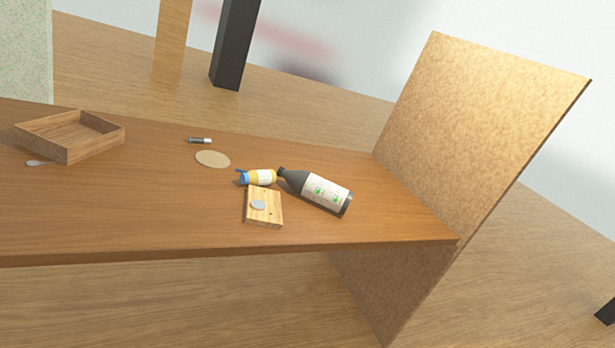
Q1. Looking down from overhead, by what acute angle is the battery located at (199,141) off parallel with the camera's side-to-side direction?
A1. 33 deg

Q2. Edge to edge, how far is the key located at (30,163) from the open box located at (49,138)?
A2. 7 mm

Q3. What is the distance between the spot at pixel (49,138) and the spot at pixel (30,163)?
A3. 115 mm

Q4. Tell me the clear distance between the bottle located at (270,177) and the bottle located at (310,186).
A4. 13 mm

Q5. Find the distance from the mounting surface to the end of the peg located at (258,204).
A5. 7 mm

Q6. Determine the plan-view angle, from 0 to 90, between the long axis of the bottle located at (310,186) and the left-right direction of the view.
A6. 17 deg

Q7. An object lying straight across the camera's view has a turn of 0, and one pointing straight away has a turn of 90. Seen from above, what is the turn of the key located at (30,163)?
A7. 39 deg

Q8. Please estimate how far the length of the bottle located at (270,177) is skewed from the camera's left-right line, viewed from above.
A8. 37 deg

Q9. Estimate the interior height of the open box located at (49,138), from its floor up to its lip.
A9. 40 mm

